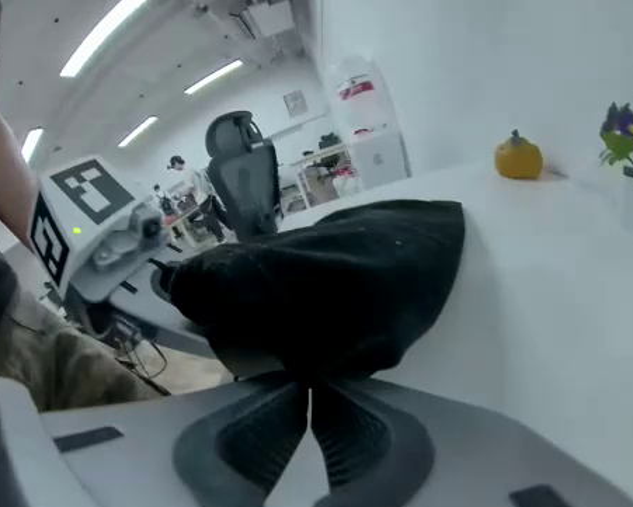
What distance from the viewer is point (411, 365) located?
0.443 ft

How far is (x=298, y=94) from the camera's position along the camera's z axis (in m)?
4.18

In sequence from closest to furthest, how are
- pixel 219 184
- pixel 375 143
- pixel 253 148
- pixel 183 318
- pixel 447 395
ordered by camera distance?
pixel 447 395 < pixel 183 318 < pixel 219 184 < pixel 253 148 < pixel 375 143

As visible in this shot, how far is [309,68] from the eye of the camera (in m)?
3.87

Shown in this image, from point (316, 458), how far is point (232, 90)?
5715 mm

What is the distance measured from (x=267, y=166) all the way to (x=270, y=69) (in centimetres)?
471.3

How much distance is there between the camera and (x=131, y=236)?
133 mm

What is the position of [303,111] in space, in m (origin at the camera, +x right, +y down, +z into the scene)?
(-0.269, -3.262, 4.354)

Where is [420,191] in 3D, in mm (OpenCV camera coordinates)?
(212, -127, 401)

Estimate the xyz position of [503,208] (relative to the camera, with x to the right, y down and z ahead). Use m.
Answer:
(0.279, -0.070, 0.256)

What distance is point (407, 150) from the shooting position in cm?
110.6

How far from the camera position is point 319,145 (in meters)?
4.64

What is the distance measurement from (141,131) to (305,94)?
3899 mm

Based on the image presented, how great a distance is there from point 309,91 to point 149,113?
363.8cm

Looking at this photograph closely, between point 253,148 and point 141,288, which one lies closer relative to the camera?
point 141,288

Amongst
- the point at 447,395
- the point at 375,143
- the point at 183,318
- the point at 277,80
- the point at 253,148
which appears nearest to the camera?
the point at 447,395

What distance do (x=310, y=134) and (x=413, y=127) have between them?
430.8cm

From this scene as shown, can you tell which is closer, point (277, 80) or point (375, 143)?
point (375, 143)

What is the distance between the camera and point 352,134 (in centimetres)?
119.6

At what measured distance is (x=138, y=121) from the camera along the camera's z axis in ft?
11.45

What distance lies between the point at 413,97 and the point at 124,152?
6.22 meters

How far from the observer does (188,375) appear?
1318mm

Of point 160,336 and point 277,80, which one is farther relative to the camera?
point 277,80
